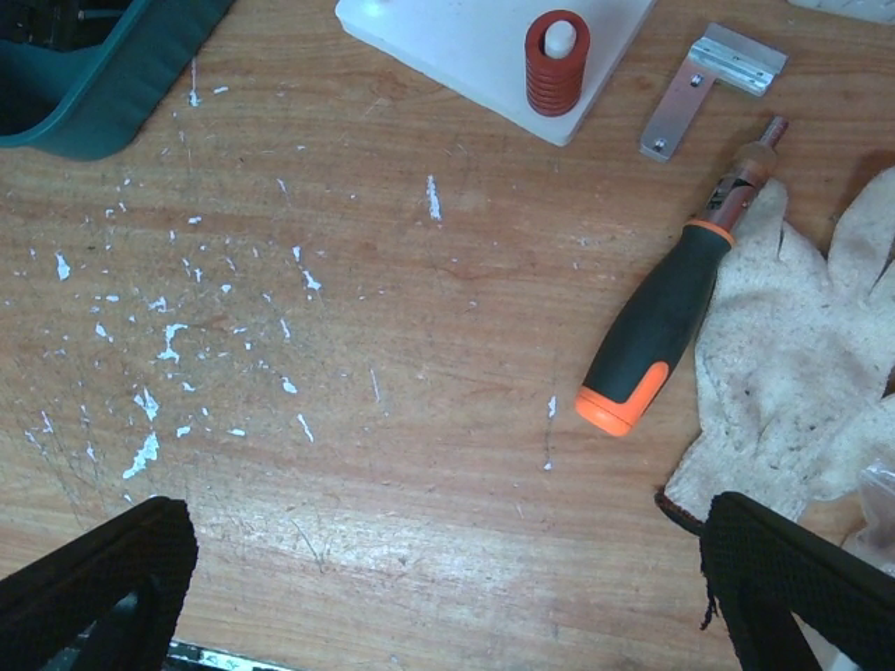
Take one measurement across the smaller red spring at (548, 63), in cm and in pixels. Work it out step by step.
True size ≈ 2.7 cm
Opposite edges: (526, 63), (585, 63)
Apparent size = 585 - 526 = 59 px
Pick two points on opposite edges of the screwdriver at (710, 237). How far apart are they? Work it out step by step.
True size ≈ 18.8 cm
Opposite edges: (595, 424), (783, 119)
Apparent size = √((783 - 595)² + (424 - 119)²) = 358 px
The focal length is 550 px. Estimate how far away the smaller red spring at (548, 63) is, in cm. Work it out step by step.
Depth = focal length · true size / apparent size = 550 · 2.7 / 59 = 25.2 cm
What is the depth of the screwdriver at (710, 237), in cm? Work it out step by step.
Depth = focal length · true size / apparent size = 550 · 18.8 / 358 = 28.9 cm
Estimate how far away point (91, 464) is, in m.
0.35
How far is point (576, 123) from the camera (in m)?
0.30
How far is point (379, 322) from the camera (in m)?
0.33
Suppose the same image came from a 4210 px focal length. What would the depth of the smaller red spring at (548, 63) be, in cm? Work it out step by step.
Depth = focal length · true size / apparent size = 4210 · 2.7 / 59 = 192.7 cm
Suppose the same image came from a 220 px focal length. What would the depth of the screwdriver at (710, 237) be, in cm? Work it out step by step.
Depth = focal length · true size / apparent size = 220 · 18.8 / 358 = 11.6 cm
